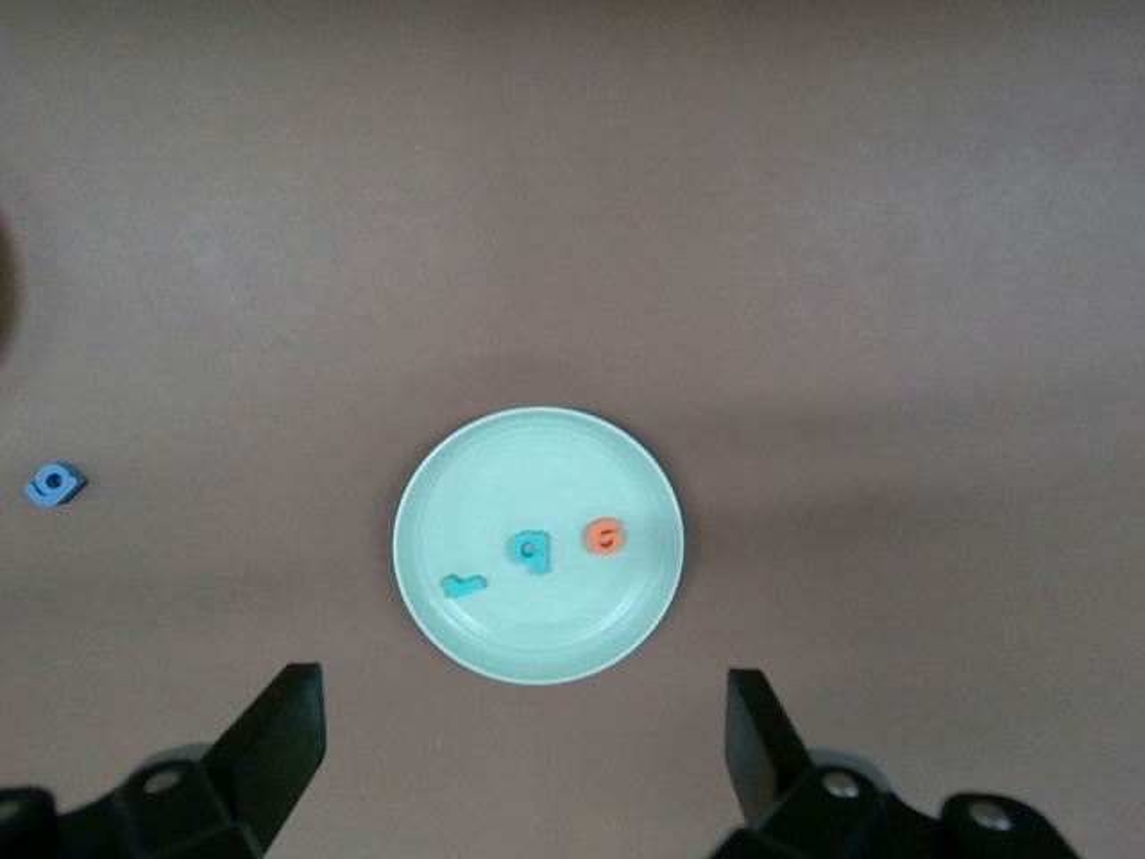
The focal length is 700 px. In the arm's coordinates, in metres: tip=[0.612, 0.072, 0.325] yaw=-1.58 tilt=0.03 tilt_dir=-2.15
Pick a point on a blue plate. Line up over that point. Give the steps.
Blue plate: at (526, 591)
Where the gripper would land: (543, 455)
Offset right in the picture ~ -0.014 m
Offset up in the picture ~ -0.100 m
Picture right, in the arm's axes = (cos(yaw), sin(yaw)) = (cos(-1.58), sin(-1.58)) = (-0.009, -1.000)
Picture up, in the arm's axes = (-sin(yaw), cos(yaw)) = (1.000, -0.009)
Move = offset right * picture right + offset up * picture up = -0.014 * (-0.009, -1.000) + (-0.100) * (1.000, -0.009) = (-0.100, 0.015) m
New position = tip + move = (0.612, 0.072) + (-0.100, 0.015) = (0.512, 0.087) m
Length of the move = sqrt((-0.100)**2 + 0.015**2) = 0.101 m
Lined up before moving (within 0.02 m)? 0.101 >= 0.02, so no
